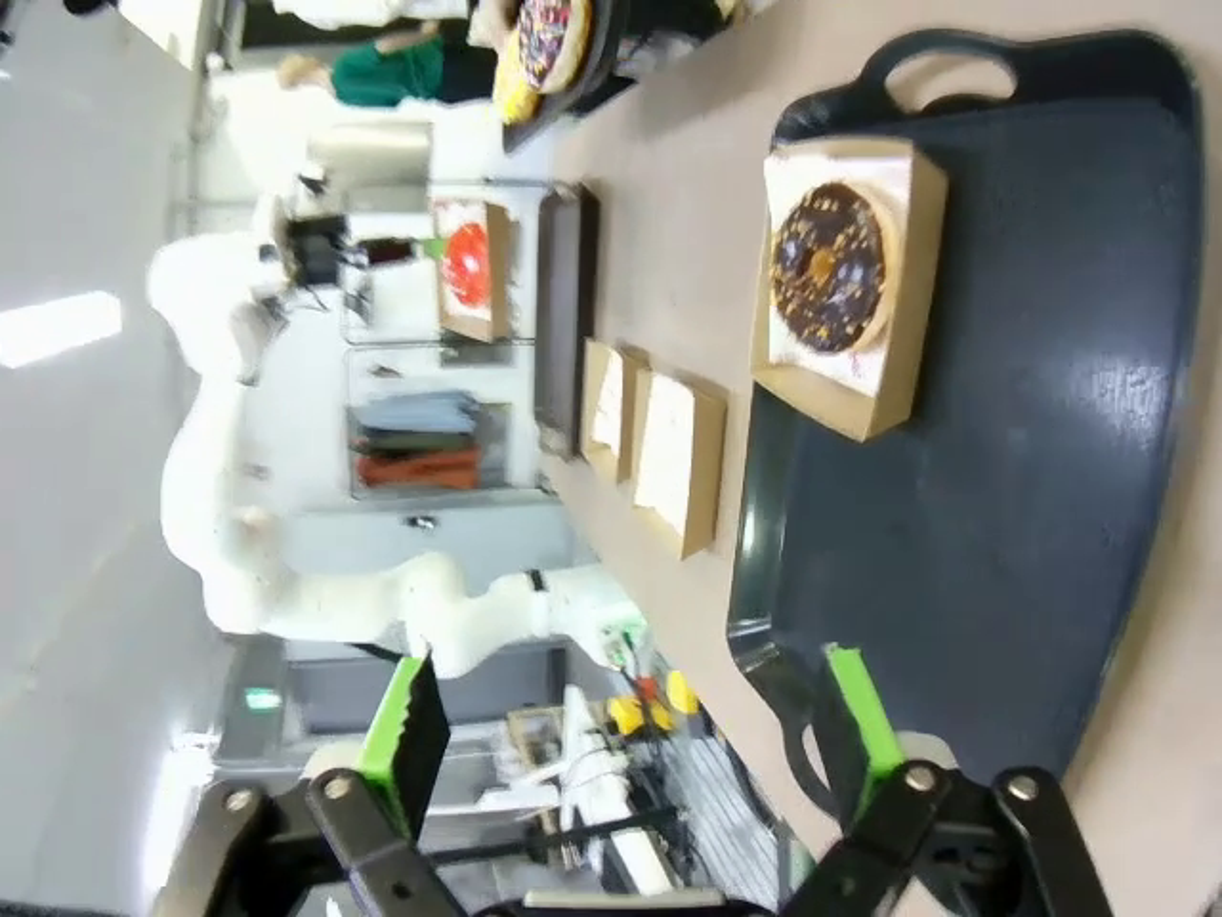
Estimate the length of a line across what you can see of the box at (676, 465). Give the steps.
Physical size ≈ 15.1 cm
Edges: (671, 550), (682, 381)
Apparent size = √((682 - 671)² + (550 - 381)²) = 169 px
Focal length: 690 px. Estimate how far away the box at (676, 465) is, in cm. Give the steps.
Distance from the camera = focal length · physical size / apparent size = 690 · 15.1 / 169 = 61.7 cm
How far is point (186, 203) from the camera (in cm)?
344.1
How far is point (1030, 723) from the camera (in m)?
0.256
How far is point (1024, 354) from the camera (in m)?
0.256
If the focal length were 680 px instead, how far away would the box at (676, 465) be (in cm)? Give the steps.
Distance from the camera = focal length · physical size / apparent size = 680 · 15.1 / 169 = 60.8 cm
